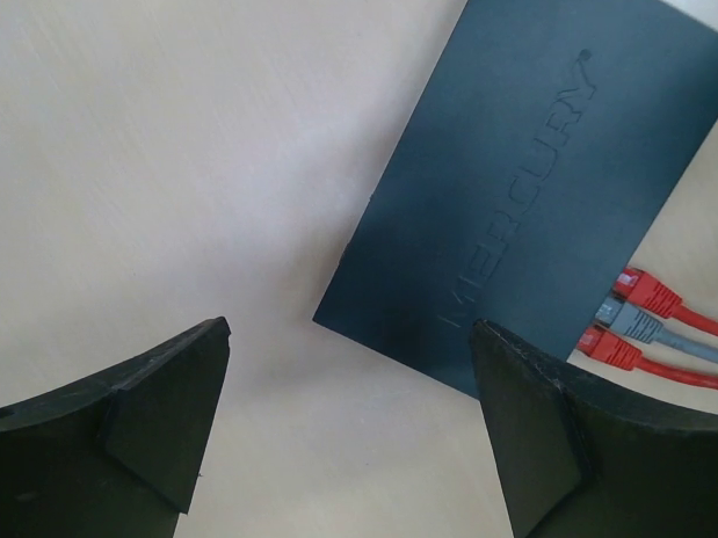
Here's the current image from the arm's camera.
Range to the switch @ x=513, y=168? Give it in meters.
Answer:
approximately 0.165 m
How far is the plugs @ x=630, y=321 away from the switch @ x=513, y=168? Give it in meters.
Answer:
approximately 0.082 m
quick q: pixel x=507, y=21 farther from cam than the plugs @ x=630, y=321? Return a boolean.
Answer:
false
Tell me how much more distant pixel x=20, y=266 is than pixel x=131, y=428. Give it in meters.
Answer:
approximately 0.119 m
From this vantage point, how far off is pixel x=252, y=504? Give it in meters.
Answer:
approximately 0.225 m
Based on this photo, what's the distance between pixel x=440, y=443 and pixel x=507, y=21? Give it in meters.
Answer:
approximately 0.179 m
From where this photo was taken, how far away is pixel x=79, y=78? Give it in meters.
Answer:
approximately 0.190 m
